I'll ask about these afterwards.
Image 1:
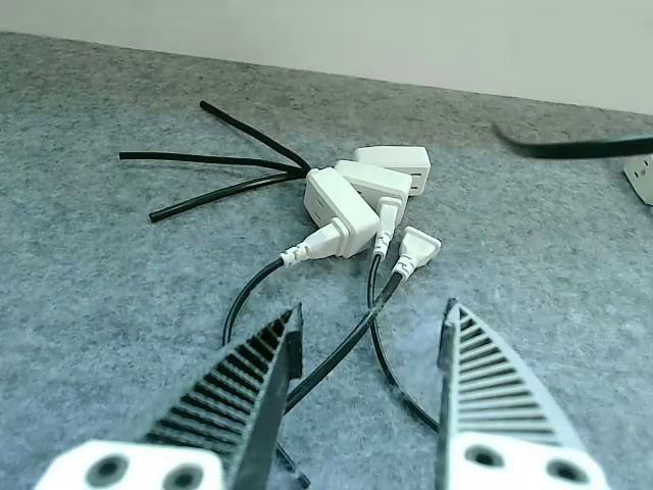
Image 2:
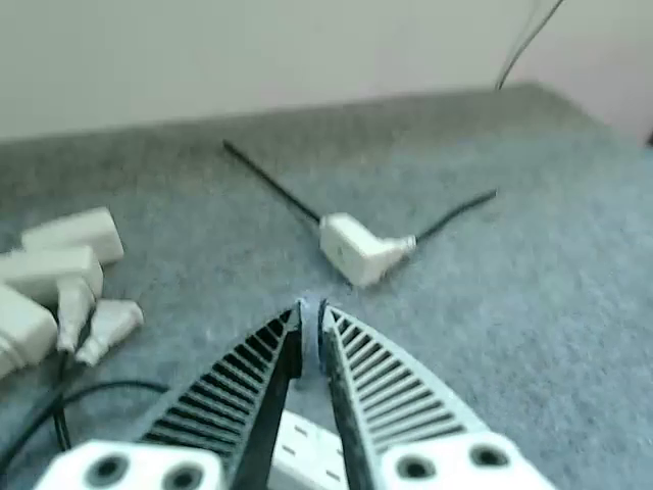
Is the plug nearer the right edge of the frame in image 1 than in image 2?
yes

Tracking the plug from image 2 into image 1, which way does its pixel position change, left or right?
right

